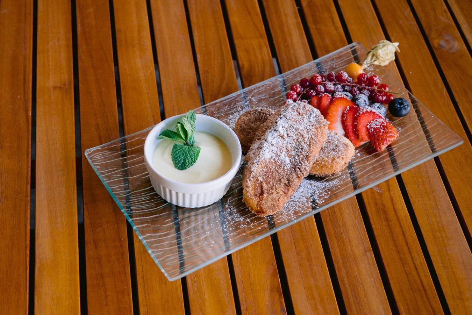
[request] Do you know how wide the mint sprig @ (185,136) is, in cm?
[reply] 3.6 centimeters
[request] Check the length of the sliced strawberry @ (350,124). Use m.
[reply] 0.038 meters
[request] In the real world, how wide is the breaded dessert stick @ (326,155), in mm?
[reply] 42 millimeters
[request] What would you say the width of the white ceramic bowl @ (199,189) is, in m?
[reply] 0.081 meters
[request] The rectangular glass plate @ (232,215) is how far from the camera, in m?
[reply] 0.625 meters
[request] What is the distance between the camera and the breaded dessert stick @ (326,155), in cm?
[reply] 64.4 centimeters
